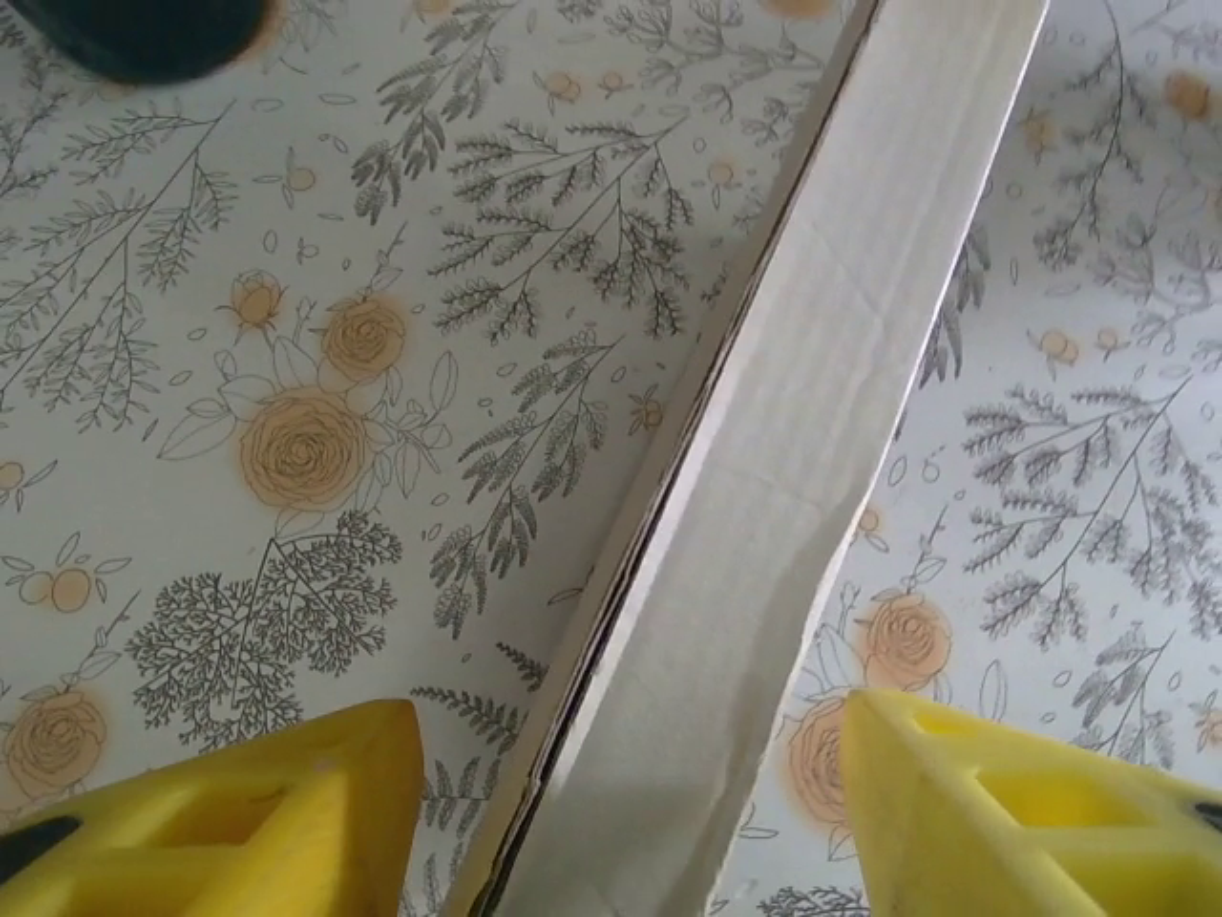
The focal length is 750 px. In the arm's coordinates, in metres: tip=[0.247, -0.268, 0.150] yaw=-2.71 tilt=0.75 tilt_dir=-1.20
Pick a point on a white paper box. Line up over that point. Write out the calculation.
White paper box: at (764, 574)
Where the gripper would land: (631, 732)
Error right in the image ≈ 0.018 m
Error up in the image ≈ 0.019 m
Image right, in the arm's axes = (cos(yaw), sin(yaw)) = (cos(-2.71), sin(-2.71)) = (-0.908, -0.418)
Image up, in the arm's axes = (-sin(yaw), cos(yaw)) = (0.418, -0.908)
Move = error right · image right + error up · image up = 0.018 · (-0.908, -0.418) + 0.019 · (0.418, -0.908) = (-0.008, -0.025) m
Goal = tip + move = (0.247, -0.268) + (-0.008, -0.025) = (0.239, -0.293) m
Distance to move = √((-0.008)² + (-0.025)²) = 0.026 m
Lined up to begin with (within 0.02 m)? 0.026 ≥ 0.02, so no
